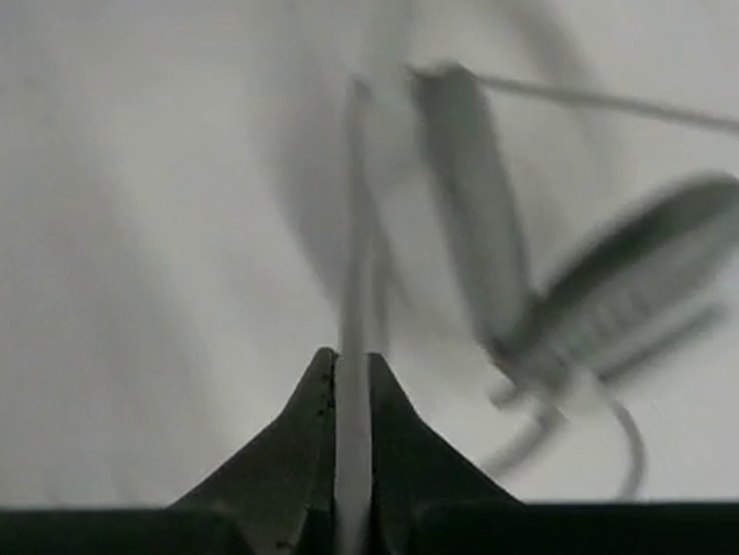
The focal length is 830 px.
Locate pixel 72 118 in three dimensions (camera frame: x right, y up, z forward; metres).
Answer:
(-0.164, 0.087, 0.444)

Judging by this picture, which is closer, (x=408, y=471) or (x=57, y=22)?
(x=408, y=471)

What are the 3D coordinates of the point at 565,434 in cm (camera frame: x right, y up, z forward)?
(10.6, -8.5, 45.4)

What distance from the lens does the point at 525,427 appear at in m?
0.451

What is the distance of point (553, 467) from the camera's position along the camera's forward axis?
45.0cm

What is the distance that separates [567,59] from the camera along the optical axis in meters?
0.493

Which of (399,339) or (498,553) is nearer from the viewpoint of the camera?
(498,553)

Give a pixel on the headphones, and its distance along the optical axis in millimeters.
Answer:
[630, 278], 287 millimeters

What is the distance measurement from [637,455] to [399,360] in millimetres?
141

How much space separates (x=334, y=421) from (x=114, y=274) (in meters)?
0.354

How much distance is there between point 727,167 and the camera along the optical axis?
1.623 feet

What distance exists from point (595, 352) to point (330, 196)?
7.82 inches

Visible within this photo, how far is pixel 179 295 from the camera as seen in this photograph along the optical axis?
437 millimetres

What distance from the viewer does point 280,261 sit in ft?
1.469

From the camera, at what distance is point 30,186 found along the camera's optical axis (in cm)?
43.5

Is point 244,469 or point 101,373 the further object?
point 101,373

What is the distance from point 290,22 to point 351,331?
0.183 m

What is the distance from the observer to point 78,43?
1.484 feet
